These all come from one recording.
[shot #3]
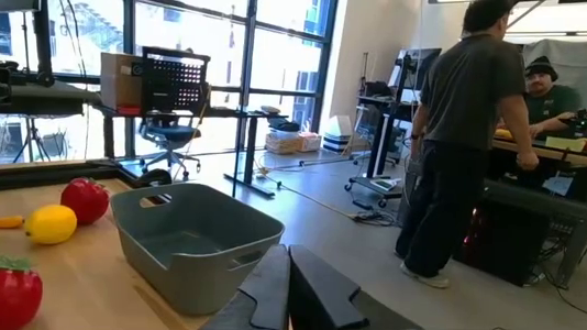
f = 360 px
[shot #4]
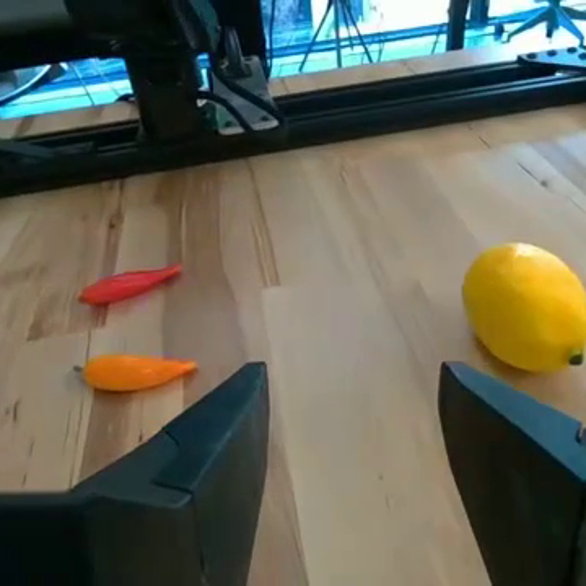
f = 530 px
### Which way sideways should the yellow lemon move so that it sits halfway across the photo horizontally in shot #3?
right

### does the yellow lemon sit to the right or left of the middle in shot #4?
right

